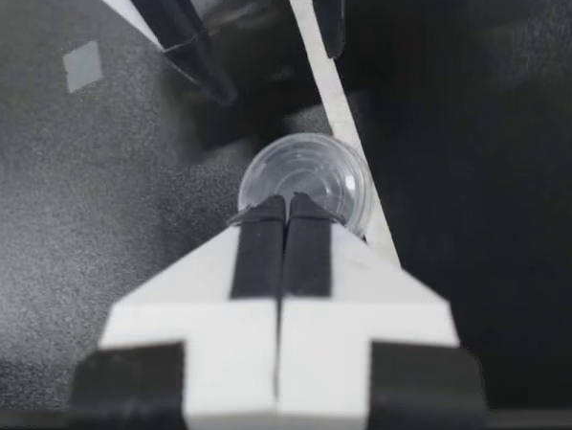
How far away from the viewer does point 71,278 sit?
Close to 26.4 cm.
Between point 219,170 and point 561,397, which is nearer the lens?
Point 561,397 is closest.
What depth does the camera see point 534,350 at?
About 19.7 cm.
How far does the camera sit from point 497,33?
Its depth is about 22.7 cm.
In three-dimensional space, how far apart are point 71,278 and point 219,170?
Around 8.1 cm.
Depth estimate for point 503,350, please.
It's 20.0 cm away.
